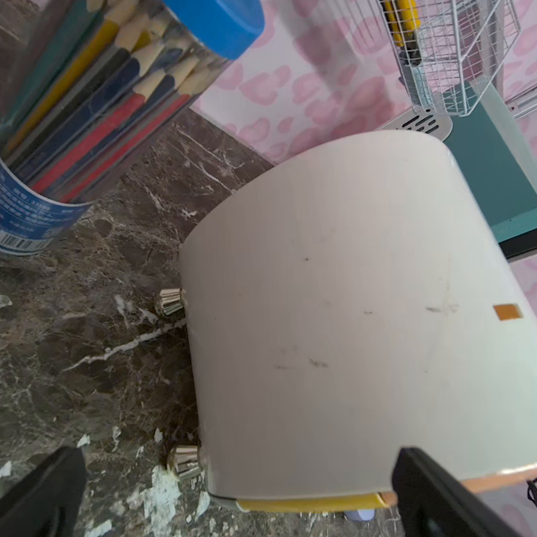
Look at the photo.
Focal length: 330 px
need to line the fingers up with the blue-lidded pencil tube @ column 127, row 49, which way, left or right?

Left.

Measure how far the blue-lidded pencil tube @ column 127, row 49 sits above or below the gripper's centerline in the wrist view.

10.5 centimeters up.

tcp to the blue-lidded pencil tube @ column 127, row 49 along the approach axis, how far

9.3 centimeters.

